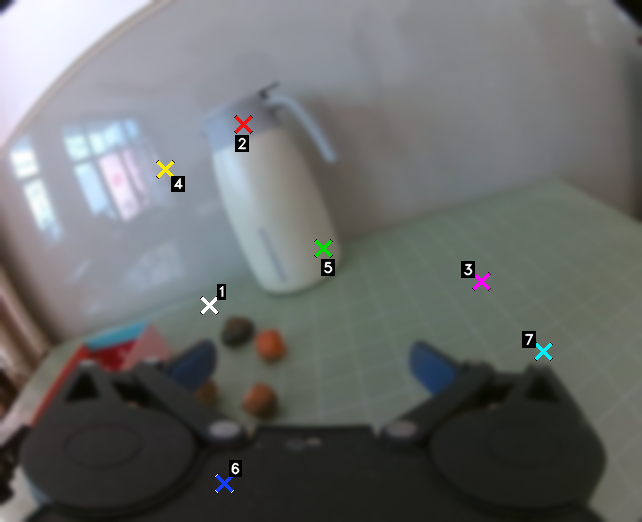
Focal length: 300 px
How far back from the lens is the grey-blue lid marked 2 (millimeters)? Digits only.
322

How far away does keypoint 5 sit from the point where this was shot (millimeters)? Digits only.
400

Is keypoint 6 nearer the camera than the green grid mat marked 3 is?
Yep.

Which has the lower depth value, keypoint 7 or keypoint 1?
keypoint 7

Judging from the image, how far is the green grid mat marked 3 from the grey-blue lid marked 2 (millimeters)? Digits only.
327

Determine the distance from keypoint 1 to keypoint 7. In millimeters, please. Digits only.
461

